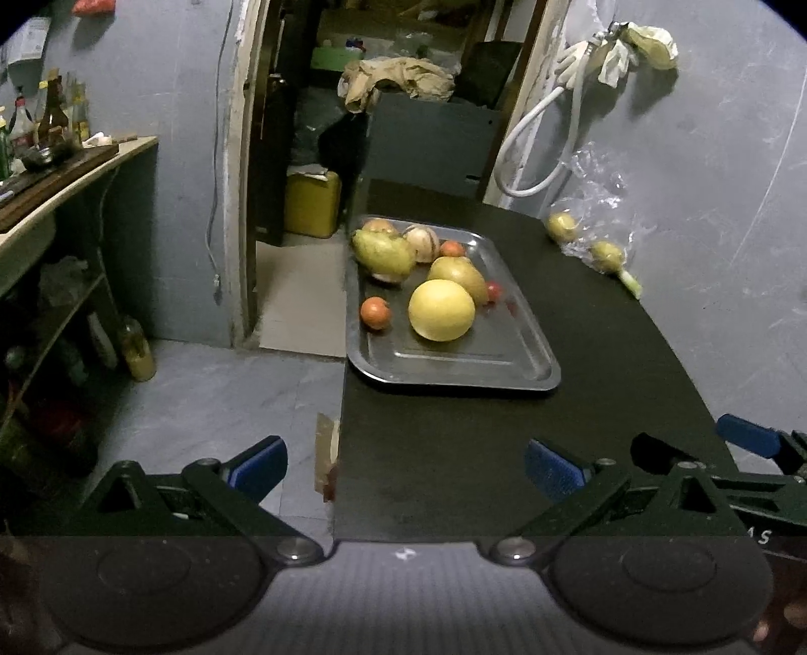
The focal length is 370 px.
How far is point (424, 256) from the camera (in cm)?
44.8
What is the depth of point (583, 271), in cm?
58.7
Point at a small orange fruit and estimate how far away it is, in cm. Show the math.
Pixel: (375, 313)
Edge pixels: (375, 296), (375, 331)
Apparent size = 331 − 296 = 35 px
Actual size ≈ 3.2 cm
Depth = focal length × actual size ÷ apparent size = 370 × 3.2 ÷ 35 = 33.8 cm
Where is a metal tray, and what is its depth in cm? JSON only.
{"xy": [525, 376], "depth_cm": 35.1}
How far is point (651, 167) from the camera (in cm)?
52.7
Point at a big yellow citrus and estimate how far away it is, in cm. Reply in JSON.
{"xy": [442, 310], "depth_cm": 32.7}
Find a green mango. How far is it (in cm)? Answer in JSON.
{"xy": [382, 254], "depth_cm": 37.7}
